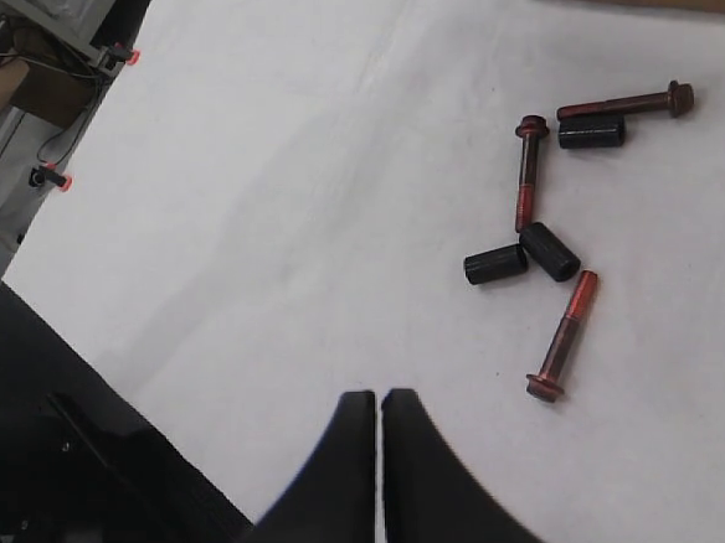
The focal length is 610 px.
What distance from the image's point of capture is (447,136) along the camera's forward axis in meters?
0.425

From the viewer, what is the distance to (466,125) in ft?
1.376

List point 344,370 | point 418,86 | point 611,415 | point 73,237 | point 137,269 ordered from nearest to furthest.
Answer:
1. point 611,415
2. point 344,370
3. point 418,86
4. point 137,269
5. point 73,237

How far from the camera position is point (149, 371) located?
1.725ft

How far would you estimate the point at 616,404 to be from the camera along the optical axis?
1.023 feet

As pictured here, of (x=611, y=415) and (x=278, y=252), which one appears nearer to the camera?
(x=611, y=415)

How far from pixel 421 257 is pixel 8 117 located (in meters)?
2.855

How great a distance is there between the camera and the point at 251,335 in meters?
0.472

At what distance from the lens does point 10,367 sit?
655 millimetres

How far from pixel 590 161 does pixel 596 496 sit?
0.185 metres

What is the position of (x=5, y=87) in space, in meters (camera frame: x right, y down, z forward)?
(-1.266, -0.655, 2.186)

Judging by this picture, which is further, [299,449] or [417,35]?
[417,35]

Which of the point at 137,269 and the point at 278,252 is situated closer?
the point at 278,252

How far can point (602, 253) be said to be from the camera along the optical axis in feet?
1.112

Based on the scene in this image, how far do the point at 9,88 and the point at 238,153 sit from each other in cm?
205.1

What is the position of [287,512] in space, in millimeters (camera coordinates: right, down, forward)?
(-9, 30, 78)

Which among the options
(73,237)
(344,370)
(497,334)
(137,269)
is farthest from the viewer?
(73,237)

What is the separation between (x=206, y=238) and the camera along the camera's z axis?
54.0 cm

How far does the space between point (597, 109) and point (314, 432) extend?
0.882 ft

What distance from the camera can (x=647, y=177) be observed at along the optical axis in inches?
13.30

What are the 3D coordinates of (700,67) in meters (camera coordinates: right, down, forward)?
(0.191, -0.115, 0.340)

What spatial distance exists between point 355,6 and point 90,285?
373 millimetres

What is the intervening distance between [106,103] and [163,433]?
42.9 cm
